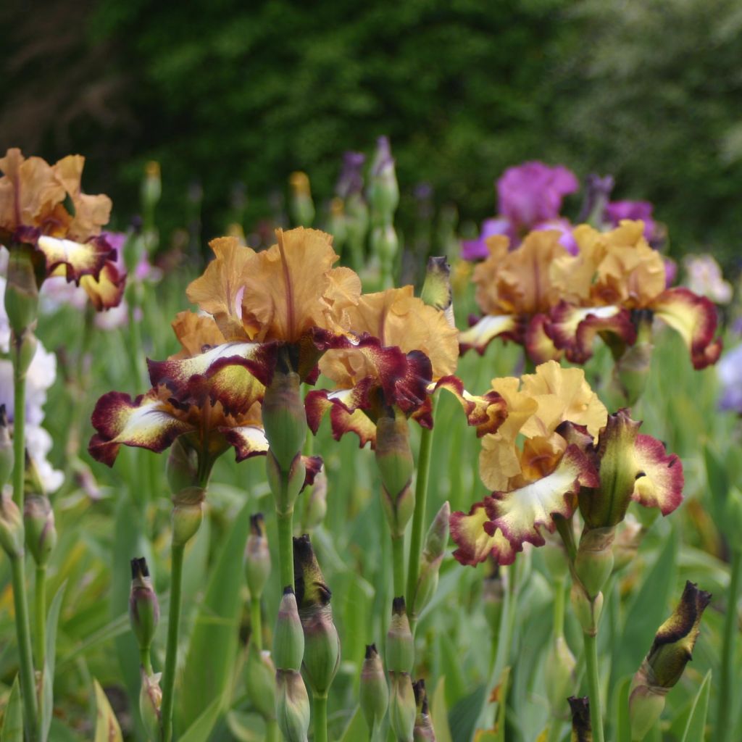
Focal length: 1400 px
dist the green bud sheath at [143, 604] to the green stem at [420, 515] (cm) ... 16
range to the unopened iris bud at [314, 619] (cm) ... 67
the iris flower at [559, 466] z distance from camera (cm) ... 69
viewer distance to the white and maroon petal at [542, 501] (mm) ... 683
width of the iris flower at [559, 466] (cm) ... 11
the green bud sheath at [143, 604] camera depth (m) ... 0.77
